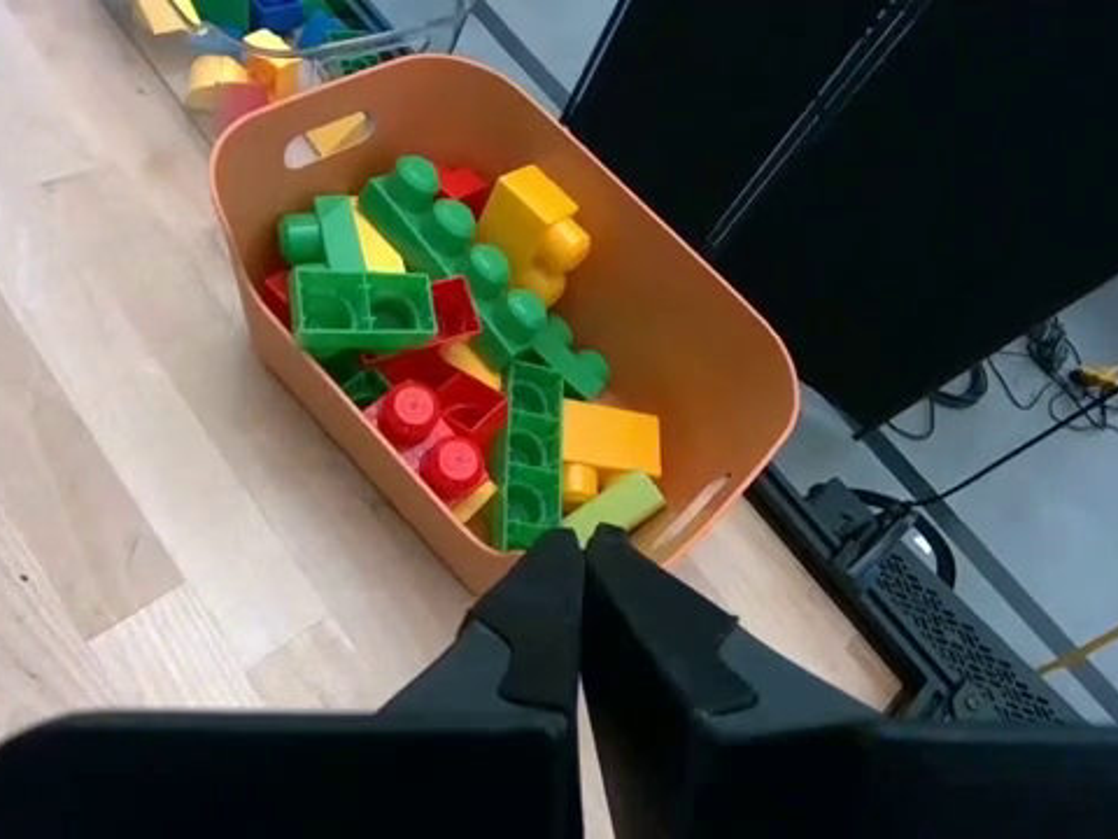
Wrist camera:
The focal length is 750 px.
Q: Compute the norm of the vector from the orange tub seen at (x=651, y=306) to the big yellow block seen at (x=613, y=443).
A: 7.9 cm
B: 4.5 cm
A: A
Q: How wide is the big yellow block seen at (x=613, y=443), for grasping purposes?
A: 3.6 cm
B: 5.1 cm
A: A
